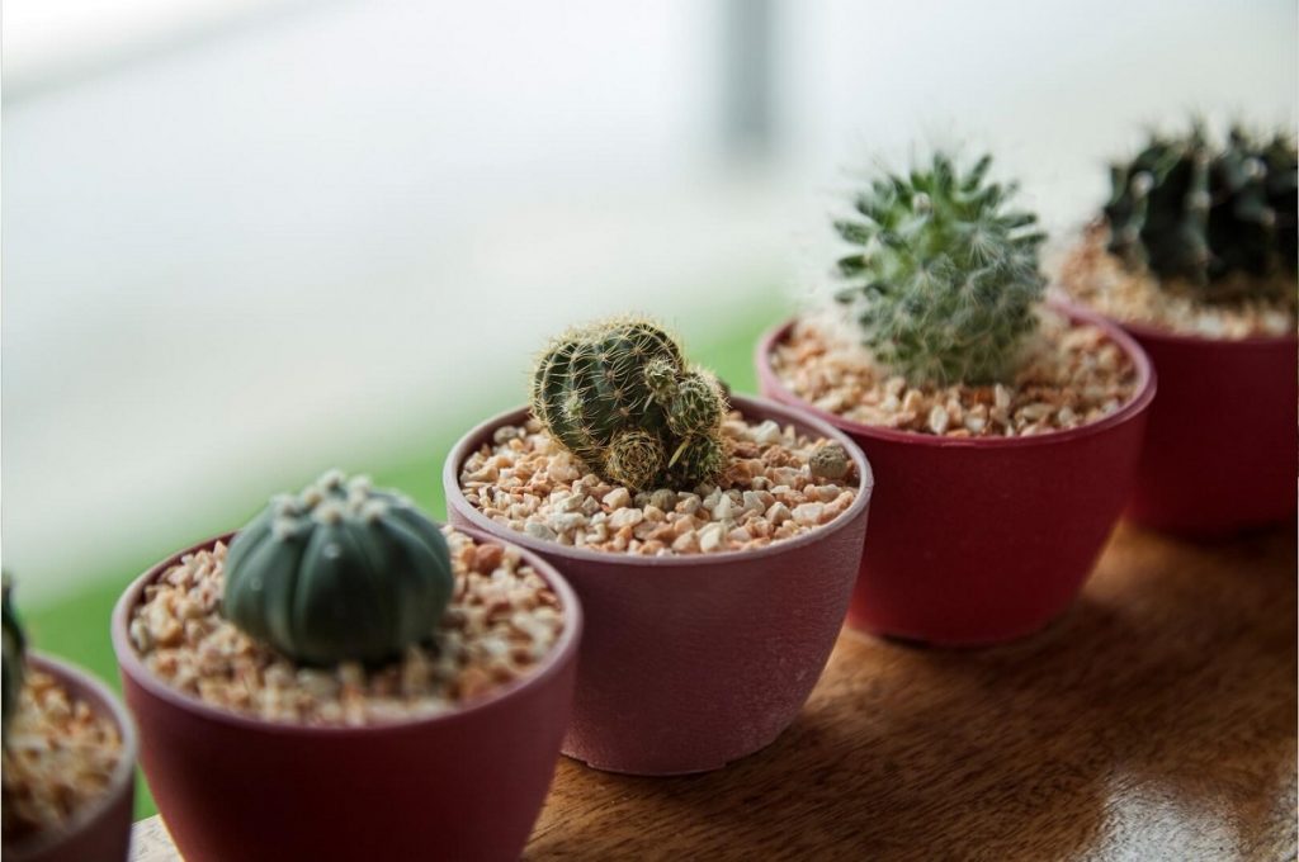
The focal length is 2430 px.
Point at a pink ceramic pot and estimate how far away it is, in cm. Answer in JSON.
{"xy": [697, 630], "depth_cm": 44.3}
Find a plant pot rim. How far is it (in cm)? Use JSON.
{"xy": [341, 733], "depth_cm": 38.9}
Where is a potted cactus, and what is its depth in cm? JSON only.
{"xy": [967, 411], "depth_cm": 51.4}
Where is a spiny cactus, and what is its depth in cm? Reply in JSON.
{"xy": [941, 273], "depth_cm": 52.1}
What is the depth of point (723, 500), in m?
0.464
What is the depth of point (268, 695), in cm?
39.9
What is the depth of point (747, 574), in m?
0.440
